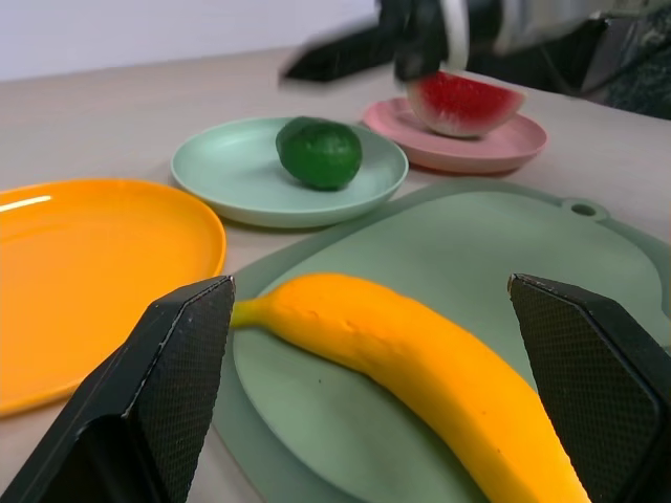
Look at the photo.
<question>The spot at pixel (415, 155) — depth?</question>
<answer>That's 37.0 cm.</answer>
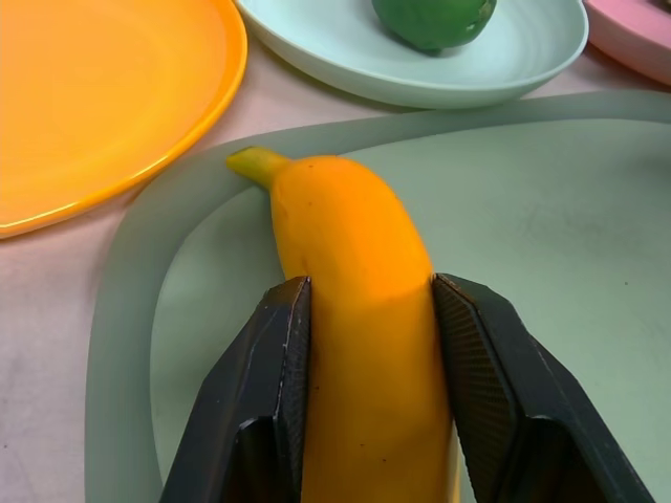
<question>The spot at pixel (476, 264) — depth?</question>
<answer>That's 14.6 cm.</answer>
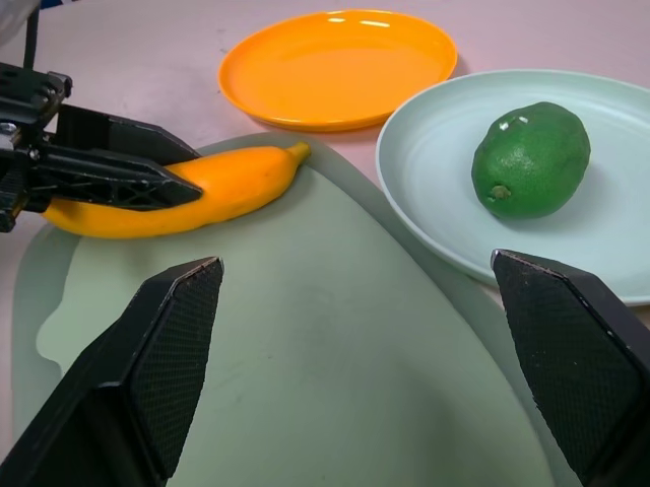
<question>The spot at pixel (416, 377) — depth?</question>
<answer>That's 16.7 cm.</answer>
